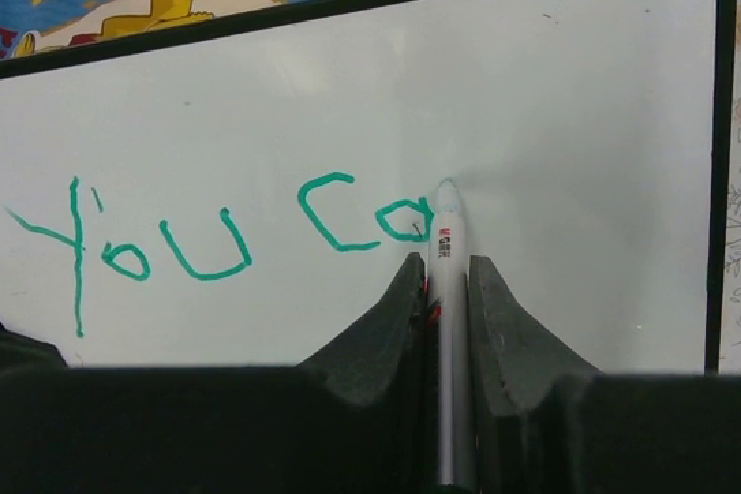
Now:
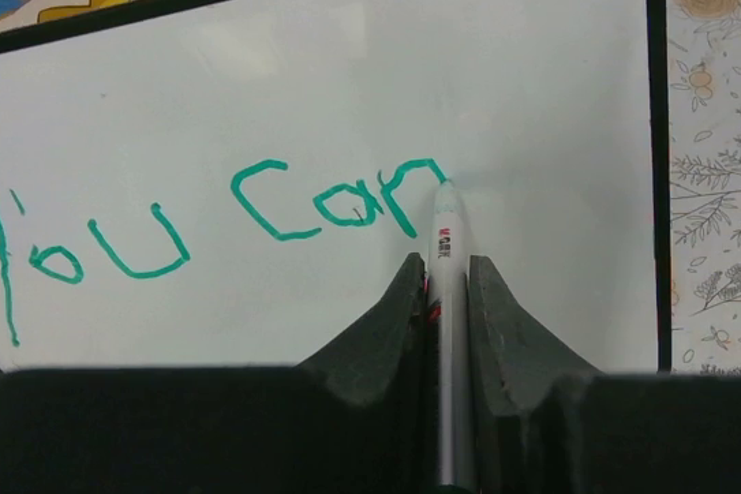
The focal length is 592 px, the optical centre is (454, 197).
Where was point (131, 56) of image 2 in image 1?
[220, 69]
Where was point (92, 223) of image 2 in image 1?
[163, 224]
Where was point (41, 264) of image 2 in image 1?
[112, 260]
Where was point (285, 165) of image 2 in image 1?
[352, 179]
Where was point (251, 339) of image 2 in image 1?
[305, 345]
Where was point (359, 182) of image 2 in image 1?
[421, 198]
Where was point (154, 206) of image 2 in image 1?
[223, 211]
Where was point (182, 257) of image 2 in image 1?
[244, 261]
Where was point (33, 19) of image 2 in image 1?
[97, 27]
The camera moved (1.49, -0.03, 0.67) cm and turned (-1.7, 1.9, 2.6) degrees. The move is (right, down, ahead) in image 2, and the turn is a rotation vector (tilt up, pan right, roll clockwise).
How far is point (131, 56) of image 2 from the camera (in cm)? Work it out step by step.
Match in image 1: (220, 69)
Lens distortion: small
Corrected for the turn = (220, 69) rotated by (1.7, -1.9, -2.6) degrees = (189, 60)
Shift in x = 189 - 131 = 58 px
Pixels from centre = 189 - 454 = -265 px
Depth = (focal length × move right - pixels from centre × move ahead) / shift = (592 × 1.49 - (-265) × 0.67) / 58 = (882.08 - (-177.55)) / 58 = 1059.63 / 58 = 18.3 cm
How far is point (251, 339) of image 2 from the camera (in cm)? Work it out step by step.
Match in image 1: (305, 345)
Lens distortion: small
Corrected for the turn = (305, 345) rotated by (1.7, -1.9, -2.6) degrees = (292, 335)
Shift in x = 292 - 251 = 41 px
Pixels from centre = 292 - 454 = -162 px
Depth = (focal length × move right - pixels from centre × move ahead) / shift = (592 × 1.49 - (-162) × 0.67) / 41 = (882.08 - (-108.54)) / 41 = 990.62 / 41 = 24.2 cm
